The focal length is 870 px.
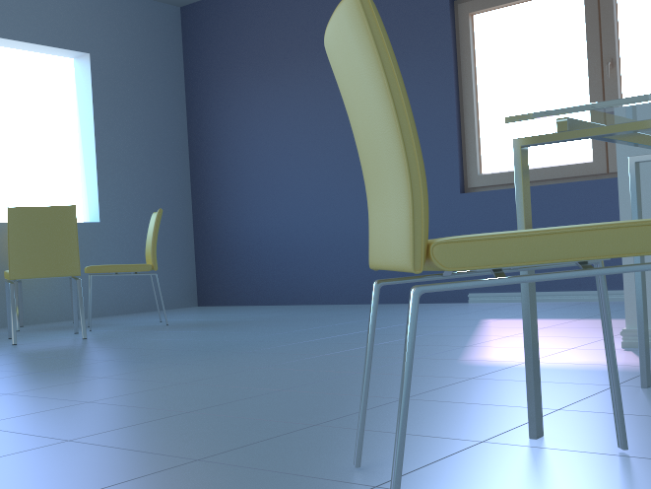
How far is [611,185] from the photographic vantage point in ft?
17.0

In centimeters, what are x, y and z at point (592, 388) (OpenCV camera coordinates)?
(64, 35, 216)

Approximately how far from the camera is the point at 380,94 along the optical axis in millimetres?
1142

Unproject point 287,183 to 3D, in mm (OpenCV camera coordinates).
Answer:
(-293, -459, 6634)

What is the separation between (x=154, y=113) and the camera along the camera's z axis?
6972 mm

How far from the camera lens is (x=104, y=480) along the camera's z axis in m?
1.45

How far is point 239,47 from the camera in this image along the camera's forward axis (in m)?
6.89

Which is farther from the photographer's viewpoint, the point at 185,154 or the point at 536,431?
the point at 185,154

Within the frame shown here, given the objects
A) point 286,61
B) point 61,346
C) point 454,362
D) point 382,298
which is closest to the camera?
point 454,362

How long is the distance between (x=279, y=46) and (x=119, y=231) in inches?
73.0

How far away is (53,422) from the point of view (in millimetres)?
2038

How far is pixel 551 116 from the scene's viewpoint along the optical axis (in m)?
1.56

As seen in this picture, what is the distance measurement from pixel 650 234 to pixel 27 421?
1535 millimetres

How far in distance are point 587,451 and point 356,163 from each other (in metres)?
4.83

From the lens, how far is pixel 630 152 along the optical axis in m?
2.93

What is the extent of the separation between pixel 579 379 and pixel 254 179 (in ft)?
15.6

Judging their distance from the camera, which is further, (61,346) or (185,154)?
(185,154)

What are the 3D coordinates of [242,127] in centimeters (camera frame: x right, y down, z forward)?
(-65, -92, 689)

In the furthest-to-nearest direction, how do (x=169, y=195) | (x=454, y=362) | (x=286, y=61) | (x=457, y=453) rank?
(x=169, y=195) → (x=286, y=61) → (x=454, y=362) → (x=457, y=453)

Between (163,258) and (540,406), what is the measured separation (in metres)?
5.60

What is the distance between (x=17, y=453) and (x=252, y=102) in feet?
17.5

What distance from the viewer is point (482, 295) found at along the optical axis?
5673 millimetres

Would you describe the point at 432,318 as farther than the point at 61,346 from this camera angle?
Yes
